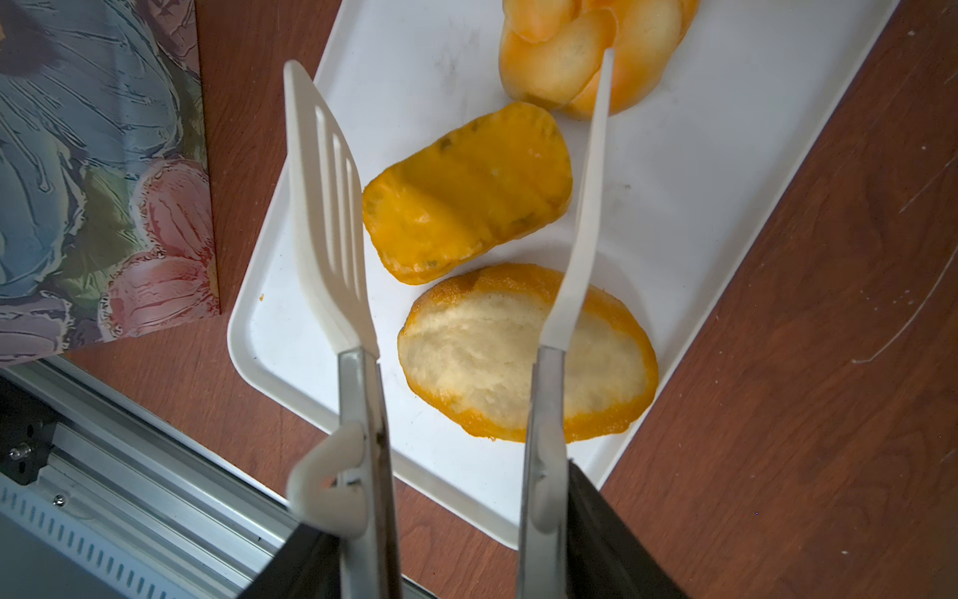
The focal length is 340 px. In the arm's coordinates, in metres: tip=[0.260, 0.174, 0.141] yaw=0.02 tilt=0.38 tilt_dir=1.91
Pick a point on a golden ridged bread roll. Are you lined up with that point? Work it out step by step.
Golden ridged bread roll: pixel (470, 331)
Going straight down, the gripper lands at: (482, 392)
Offset right in the image ≈ -0.006 m
Offset up in the image ≈ 0.026 m
Image right, in the arm's axes = (cos(yaw), sin(yaw)) = (cos(0.02), sin(0.02)) = (1.000, 0.020)
Image up, in the arm's axes = (-sin(yaw), cos(yaw)) = (-0.020, 1.000)
Move = offset right · image right + offset up · image up = -0.006 · (1.000, 0.020) + 0.026 · (-0.020, 1.000) = (-0.007, 0.026) m
Target = tip + move = (0.260, 0.174) + (-0.007, 0.026) = (0.253, 0.200) m
Length of the move = √((-0.007)² + 0.026²) = 0.027 m
Lined up (within 0.02 m)? 0.027 ≥ 0.02, so no
